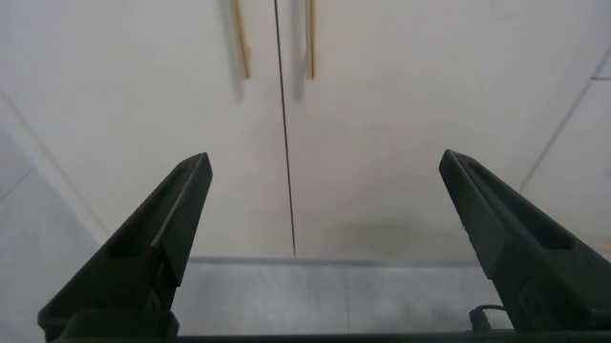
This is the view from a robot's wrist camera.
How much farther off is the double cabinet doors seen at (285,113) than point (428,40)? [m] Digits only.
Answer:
0.075
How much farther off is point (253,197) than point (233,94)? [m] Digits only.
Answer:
0.154
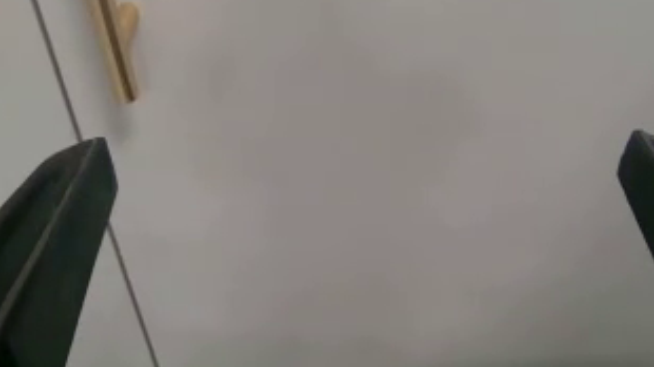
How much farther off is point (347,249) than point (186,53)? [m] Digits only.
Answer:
0.085
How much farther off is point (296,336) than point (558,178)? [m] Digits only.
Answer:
0.105
